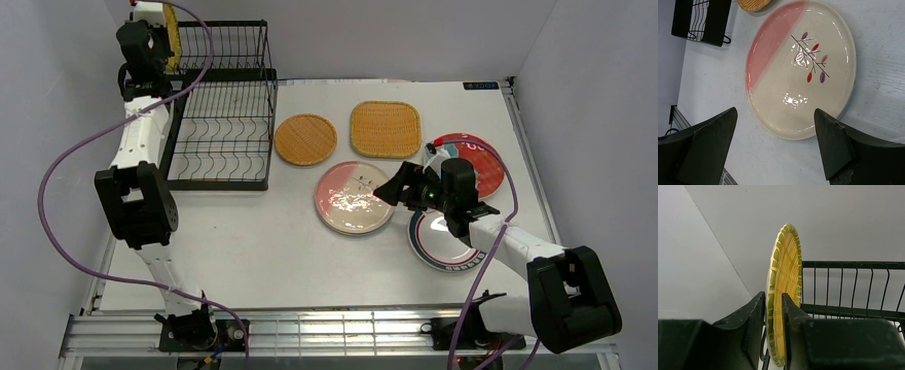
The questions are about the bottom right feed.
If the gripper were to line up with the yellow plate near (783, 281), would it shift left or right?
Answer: right
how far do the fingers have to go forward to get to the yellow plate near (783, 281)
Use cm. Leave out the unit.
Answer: 3.5
